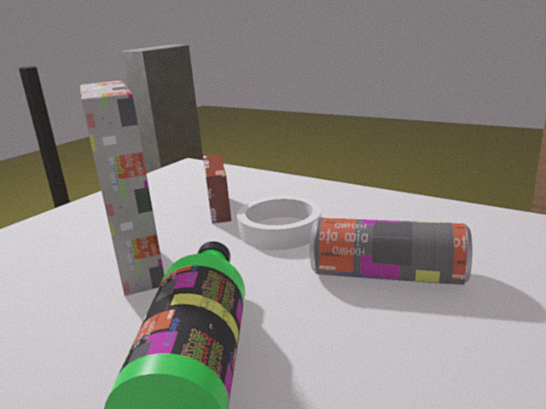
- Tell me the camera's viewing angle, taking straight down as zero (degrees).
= 68
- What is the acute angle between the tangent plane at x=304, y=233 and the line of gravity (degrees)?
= 0
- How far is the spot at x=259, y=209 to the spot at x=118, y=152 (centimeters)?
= 21
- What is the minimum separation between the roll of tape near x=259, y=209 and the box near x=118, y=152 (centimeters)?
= 9
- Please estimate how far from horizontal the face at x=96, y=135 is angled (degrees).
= 90
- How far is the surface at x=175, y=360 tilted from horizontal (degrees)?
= 14
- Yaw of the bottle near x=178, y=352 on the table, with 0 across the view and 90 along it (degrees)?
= 88
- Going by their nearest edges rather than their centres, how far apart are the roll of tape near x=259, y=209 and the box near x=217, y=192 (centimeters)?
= 2
